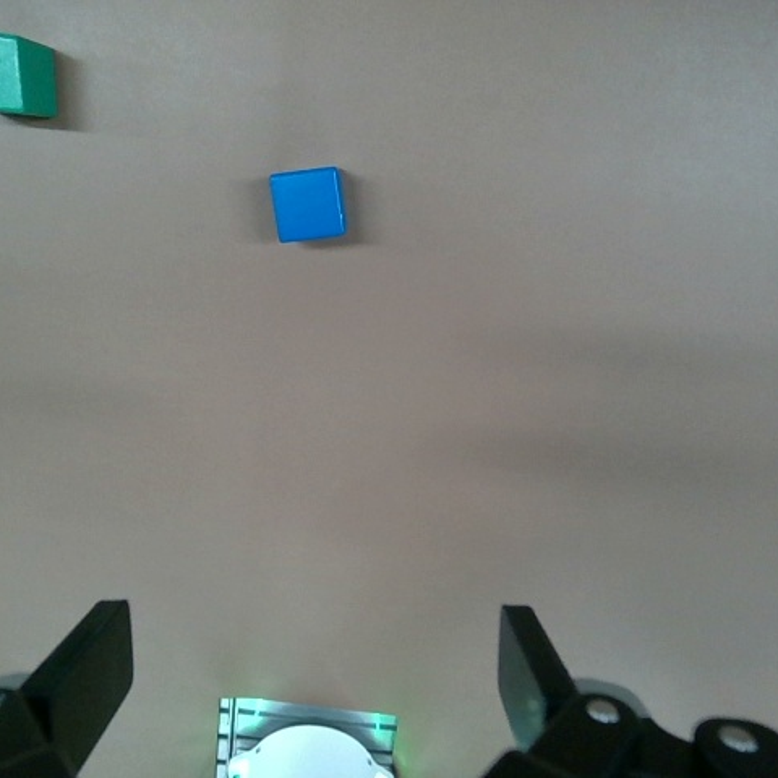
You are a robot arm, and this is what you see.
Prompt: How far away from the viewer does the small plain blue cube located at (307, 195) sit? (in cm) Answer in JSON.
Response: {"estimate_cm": 46.0}

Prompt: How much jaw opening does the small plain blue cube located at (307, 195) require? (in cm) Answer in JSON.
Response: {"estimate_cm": 5.1}

